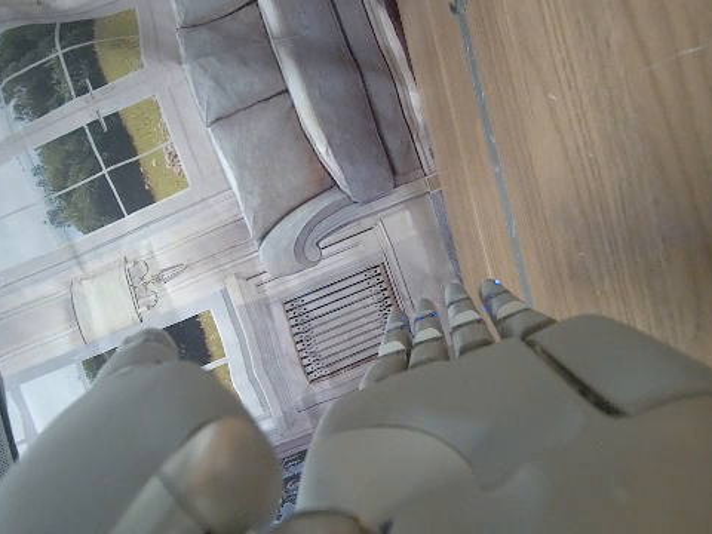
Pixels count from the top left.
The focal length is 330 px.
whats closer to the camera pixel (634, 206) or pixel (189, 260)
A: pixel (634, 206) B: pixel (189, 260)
A: pixel (634, 206)
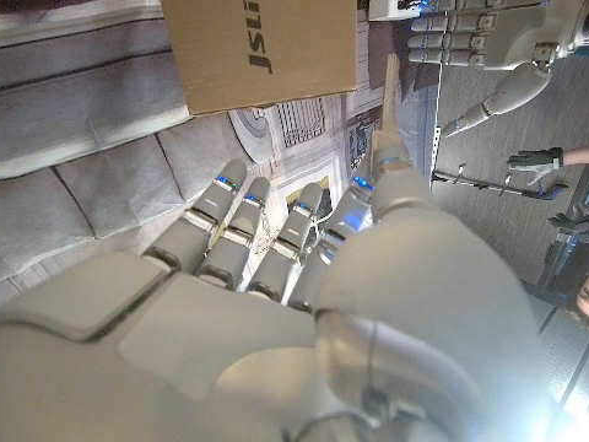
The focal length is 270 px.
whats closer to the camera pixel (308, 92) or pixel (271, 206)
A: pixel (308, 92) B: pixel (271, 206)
A: pixel (308, 92)
